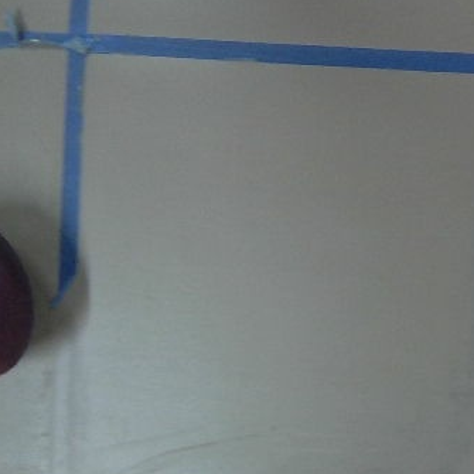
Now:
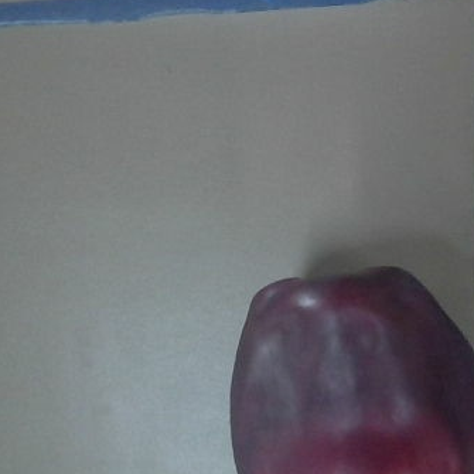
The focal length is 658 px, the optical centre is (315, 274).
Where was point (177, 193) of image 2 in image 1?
out of view
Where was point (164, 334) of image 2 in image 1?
out of view
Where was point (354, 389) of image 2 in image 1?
out of view
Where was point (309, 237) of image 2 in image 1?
out of view
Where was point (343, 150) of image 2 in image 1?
out of view
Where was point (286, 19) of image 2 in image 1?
out of view
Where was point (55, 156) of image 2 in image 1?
out of view
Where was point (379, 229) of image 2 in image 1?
out of view
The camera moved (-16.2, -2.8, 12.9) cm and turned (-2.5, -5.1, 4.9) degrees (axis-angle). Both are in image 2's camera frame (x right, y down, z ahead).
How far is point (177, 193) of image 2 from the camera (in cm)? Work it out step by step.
Same point in image 1: out of view, so can't triangulate
Depth ≈ 23.8 cm
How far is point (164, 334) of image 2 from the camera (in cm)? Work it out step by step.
Same point in image 1: out of view, so can't triangulate
Depth ≈ 24.4 cm
